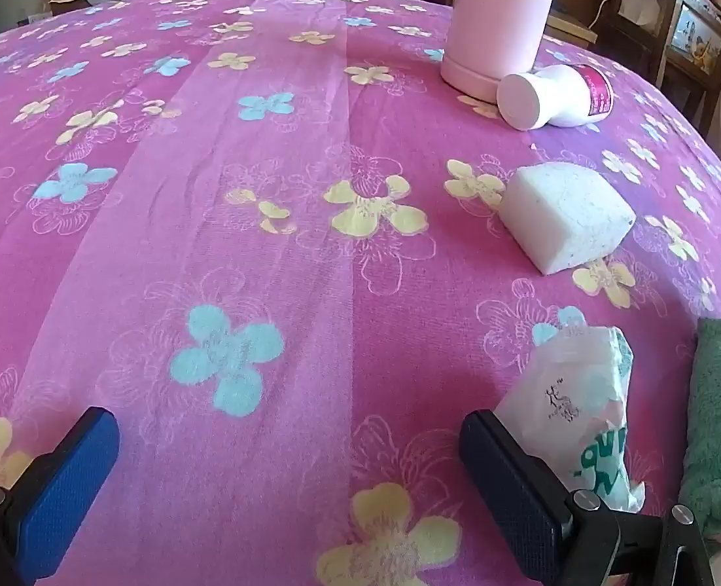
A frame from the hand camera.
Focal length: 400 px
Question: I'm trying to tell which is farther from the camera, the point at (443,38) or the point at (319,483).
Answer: the point at (443,38)

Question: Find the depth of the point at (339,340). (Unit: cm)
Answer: approximately 13.2 cm

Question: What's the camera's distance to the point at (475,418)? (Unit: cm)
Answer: approximately 10.7 cm

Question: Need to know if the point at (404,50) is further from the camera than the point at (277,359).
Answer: yes

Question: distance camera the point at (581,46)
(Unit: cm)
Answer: approximately 105.2 cm

